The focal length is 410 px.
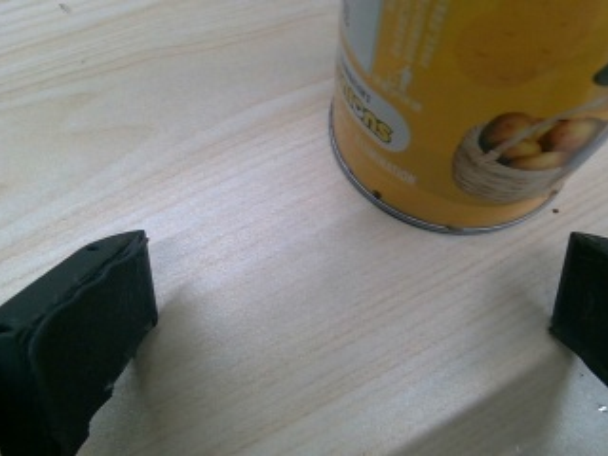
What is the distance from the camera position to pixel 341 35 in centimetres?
9.0

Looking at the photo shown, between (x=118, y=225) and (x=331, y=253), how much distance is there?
58 mm

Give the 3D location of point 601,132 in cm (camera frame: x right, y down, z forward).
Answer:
(5.6, -1.8, 7.5)

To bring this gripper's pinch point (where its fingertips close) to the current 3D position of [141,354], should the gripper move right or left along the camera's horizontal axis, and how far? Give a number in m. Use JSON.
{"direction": "left", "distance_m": 0.052}

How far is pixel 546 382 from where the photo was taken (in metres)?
0.093

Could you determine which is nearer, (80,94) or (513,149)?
(513,149)

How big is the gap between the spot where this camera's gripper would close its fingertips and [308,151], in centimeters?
3.4

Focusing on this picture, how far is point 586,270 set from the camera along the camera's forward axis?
76 mm

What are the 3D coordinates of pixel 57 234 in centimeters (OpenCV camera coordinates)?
(-6.6, 0.2, 11.3)

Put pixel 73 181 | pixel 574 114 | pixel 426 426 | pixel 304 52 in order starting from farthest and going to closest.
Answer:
pixel 304 52 → pixel 73 181 → pixel 426 426 → pixel 574 114

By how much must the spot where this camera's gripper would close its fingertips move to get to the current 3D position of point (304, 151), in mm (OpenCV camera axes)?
(-14, -30, 10)

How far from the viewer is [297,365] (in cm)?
9.6

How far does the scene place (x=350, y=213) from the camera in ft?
0.372

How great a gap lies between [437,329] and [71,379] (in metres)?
0.077

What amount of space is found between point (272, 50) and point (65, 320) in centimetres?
11.2

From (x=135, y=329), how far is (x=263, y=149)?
64mm

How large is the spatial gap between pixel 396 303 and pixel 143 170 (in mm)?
80

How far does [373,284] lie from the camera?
0.343 ft

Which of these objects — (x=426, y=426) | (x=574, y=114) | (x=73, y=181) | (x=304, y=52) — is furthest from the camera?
(x=304, y=52)

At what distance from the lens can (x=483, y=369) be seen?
0.311 feet

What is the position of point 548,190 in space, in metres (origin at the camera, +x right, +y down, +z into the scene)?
(0.059, -0.009, 0.097)

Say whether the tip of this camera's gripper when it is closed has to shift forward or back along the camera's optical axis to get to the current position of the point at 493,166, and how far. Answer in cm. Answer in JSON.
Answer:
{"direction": "back", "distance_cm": 3.1}

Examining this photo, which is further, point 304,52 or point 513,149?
point 304,52

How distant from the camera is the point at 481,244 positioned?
10.8 cm

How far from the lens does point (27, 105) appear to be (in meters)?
0.133

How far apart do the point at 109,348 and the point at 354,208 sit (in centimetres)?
6.9
